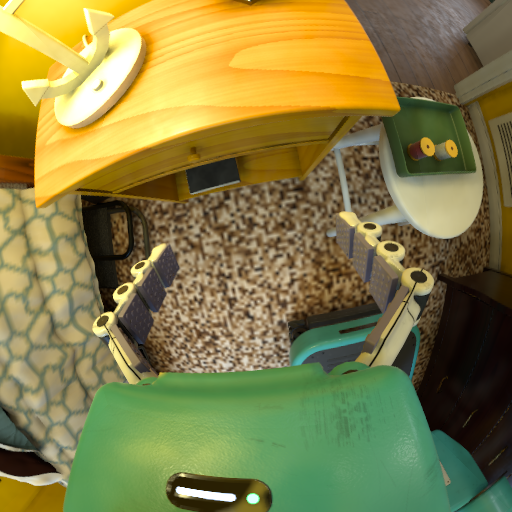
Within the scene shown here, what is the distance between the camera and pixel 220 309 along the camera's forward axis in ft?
2.79

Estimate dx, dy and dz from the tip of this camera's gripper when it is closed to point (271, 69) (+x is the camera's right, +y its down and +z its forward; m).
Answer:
(0.017, -0.167, 0.006)

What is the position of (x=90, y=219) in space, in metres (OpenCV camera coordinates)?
(-0.761, -0.168, 0.800)

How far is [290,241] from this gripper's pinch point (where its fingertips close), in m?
0.65

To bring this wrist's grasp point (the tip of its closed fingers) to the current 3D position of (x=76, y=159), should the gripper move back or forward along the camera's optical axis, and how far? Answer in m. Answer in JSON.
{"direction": "forward", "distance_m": 0.034}

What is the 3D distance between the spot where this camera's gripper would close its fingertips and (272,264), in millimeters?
657

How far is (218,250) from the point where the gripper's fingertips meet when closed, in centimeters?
67.2

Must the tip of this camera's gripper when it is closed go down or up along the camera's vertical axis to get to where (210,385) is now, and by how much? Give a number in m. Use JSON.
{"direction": "down", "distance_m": 0.041}

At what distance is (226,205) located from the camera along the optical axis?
0.78m

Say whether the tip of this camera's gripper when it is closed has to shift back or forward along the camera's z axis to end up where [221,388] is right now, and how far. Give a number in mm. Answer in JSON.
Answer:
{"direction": "back", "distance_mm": 106}

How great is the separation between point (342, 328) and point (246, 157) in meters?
0.62

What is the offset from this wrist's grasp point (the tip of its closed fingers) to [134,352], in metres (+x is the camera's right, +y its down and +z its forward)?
(-0.044, 0.047, -0.080)

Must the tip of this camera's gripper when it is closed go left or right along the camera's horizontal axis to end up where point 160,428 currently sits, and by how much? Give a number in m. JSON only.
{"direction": "left", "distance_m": 0.017}

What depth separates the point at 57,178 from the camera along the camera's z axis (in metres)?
0.19

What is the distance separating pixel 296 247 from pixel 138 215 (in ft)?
2.06

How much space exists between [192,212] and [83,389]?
0.73 meters

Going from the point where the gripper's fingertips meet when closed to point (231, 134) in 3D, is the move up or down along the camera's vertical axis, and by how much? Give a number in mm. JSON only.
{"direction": "up", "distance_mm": 143}

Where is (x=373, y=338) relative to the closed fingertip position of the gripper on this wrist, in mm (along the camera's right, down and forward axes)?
(39, 35, -92)

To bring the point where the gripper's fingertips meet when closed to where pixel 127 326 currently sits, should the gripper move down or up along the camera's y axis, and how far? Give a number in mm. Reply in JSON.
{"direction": "down", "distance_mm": 45}

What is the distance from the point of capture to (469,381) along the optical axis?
0.45 metres
